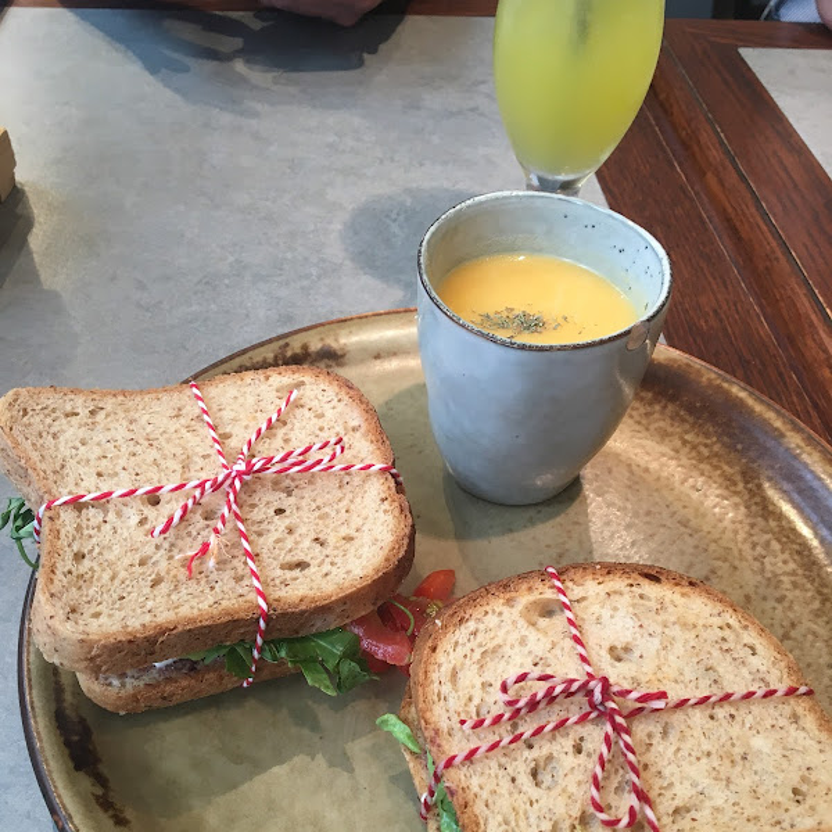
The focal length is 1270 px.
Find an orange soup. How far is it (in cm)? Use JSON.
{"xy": [535, 298], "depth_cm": 41.5}
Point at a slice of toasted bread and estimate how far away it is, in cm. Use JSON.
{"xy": [169, 684], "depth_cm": 37.1}
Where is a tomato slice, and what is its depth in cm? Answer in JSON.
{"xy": [380, 639], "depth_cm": 38.6}
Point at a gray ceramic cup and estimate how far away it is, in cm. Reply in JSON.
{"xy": [534, 386], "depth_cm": 37.6}
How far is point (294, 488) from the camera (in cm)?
40.7
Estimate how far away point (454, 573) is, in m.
0.409
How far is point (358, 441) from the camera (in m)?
0.424
